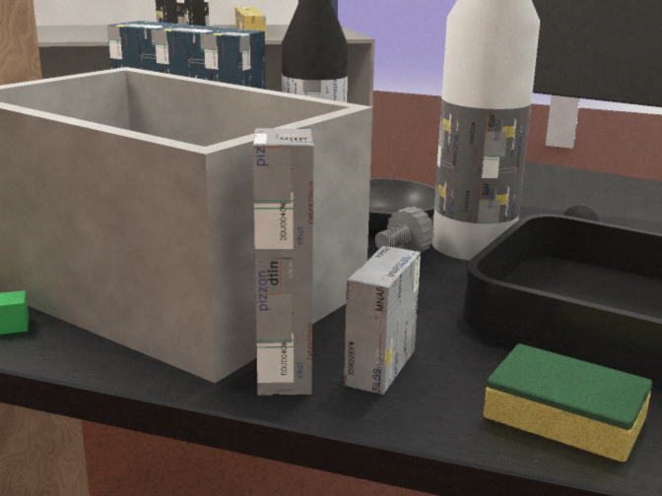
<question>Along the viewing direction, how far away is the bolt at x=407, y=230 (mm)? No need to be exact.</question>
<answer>804 millimetres</answer>
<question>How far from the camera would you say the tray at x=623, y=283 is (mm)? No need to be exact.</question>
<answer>755 millimetres</answer>
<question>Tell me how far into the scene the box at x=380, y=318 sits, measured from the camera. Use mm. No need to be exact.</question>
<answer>552 millimetres</answer>
